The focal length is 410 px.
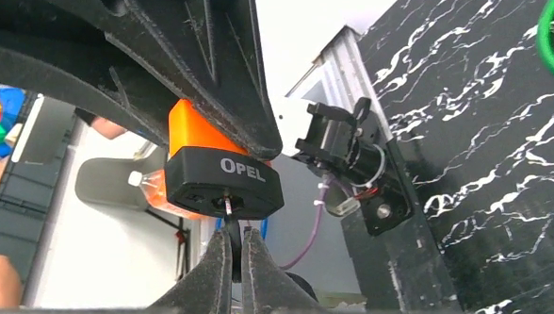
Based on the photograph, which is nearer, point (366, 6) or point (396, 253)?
point (396, 253)

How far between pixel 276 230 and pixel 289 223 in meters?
0.04

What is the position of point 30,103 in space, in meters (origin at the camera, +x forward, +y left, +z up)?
(2.698, 1.696, 0.372)

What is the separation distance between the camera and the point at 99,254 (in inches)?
92.38

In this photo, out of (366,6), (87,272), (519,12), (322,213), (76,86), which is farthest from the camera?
(87,272)

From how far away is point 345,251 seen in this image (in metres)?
0.59

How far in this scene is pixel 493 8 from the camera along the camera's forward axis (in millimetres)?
551

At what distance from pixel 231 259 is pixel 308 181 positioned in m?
0.61

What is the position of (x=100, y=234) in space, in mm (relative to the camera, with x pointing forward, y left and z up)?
(2409, 1088, -474)

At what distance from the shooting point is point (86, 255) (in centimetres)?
228.7

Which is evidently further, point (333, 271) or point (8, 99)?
point (8, 99)

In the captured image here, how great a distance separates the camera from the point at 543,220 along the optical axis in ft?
1.33

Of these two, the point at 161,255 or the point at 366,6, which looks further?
the point at 161,255

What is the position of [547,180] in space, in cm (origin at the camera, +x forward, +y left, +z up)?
(41.8, -26.4, -2.4)

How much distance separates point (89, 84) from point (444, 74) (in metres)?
0.51

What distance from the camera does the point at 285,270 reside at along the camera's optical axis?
680 millimetres

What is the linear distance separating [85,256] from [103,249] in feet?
0.38

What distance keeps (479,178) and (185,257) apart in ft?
8.11

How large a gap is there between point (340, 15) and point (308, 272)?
468 mm

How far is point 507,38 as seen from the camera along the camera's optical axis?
51.9 cm

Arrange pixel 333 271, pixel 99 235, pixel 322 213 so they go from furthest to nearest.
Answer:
pixel 99 235 > pixel 322 213 > pixel 333 271

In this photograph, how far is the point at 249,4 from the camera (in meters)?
0.18

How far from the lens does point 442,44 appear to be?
1.961ft
